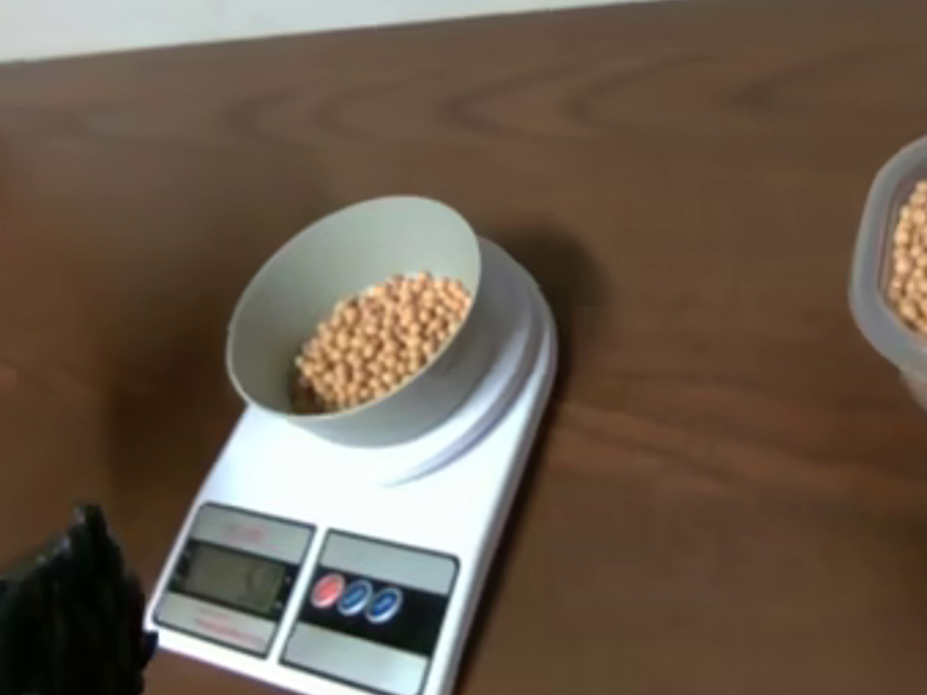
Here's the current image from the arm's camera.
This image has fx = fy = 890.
Q: to get to the blue button at column 359, row 592, which way does the gripper go and how far on each axis
Round it.
A: 3 inches left, 8 inches down and 8 inches forward
Q: What's the distance from the claw tips to the bowl at column 395, row 236? Round it.
A: Roughly 13 inches
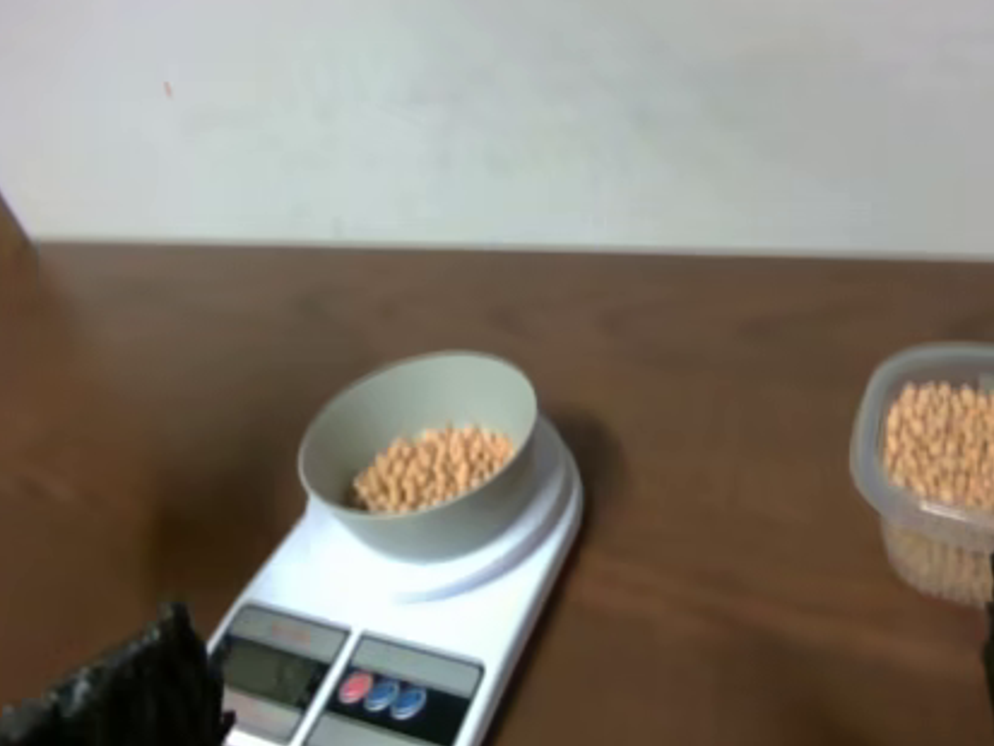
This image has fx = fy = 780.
Q: to get to the blue button at column 412, row 701, which way does the gripper go and how far on each axis
Round it.
A: 3 inches left, 8 inches down and 7 inches forward
Q: What's the distance from the claw tips to the scale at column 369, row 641? Round it.
A: Roughly 12 inches
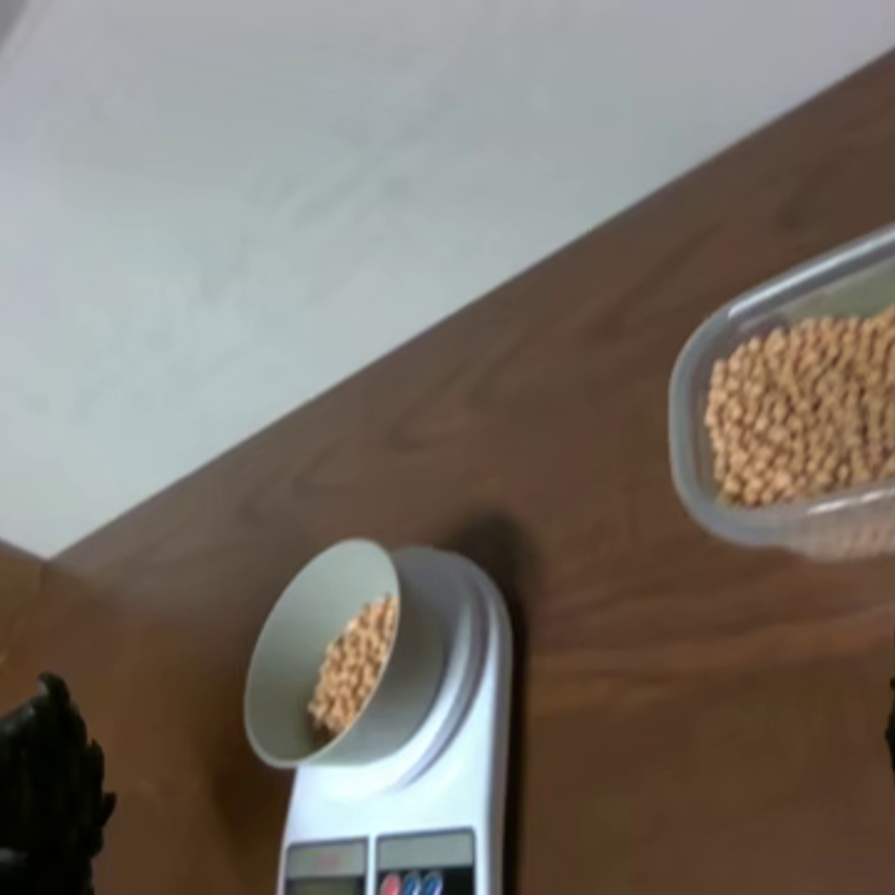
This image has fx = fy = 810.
Q: to get to the scale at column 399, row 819, which way does the gripper go and how far on each axis
Round it.
A: 1 inch left, 10 inches down and 8 inches forward
Q: What's the distance from the claw tips to the bowl at column 349, row 575? Round it.
A: Roughly 15 inches
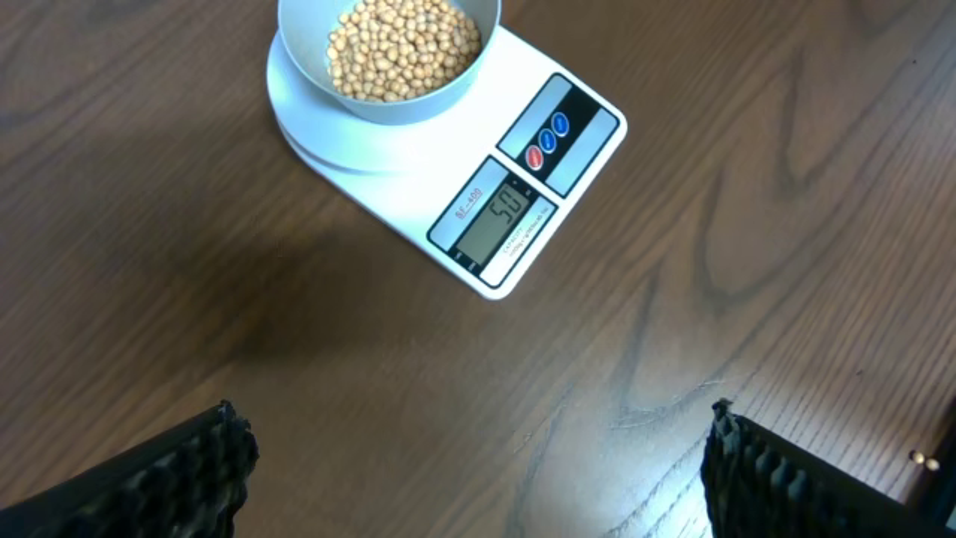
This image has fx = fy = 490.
Q: to get to the blue button at column 545, row 139, which way does the gripper go and how far on each axis
Round it.
A: 2 inches right, 0 inches up and 10 inches forward
Q: What's the distance from the claw tips to the scale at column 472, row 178? Round it.
A: Roughly 9 inches
